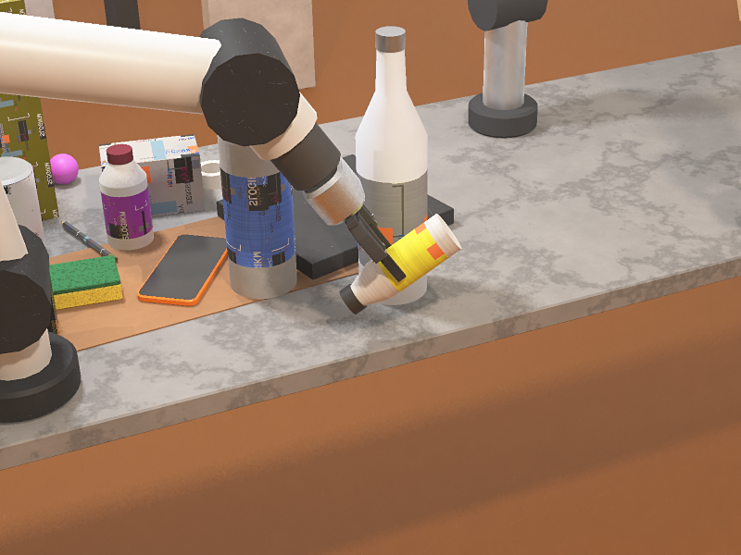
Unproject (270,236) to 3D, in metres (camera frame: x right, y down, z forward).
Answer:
(-0.108, -0.045, 1.373)

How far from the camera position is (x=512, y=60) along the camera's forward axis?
1.731 metres

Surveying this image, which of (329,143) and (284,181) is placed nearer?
(329,143)

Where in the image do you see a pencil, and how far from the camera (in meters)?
(87, 240), 1.519 meters

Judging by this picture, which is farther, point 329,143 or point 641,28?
point 641,28

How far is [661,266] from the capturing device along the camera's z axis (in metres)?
1.459

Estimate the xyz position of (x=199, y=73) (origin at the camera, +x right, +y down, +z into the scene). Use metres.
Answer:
(-0.153, -0.183, 1.138)

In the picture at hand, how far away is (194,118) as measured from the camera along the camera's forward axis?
339.5 centimetres

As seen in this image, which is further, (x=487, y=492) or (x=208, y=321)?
(x=487, y=492)

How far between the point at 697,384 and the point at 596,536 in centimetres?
47.0

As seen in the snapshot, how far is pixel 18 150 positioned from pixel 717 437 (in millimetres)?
1283

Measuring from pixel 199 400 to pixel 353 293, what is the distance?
18.9 cm

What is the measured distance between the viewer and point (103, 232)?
155.4cm

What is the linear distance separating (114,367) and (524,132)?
731mm

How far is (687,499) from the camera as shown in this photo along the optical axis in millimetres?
2043

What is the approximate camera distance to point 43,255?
1.230 m

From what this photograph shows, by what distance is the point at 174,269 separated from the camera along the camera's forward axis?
1.453 meters

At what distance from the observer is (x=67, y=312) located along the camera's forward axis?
54.87 inches
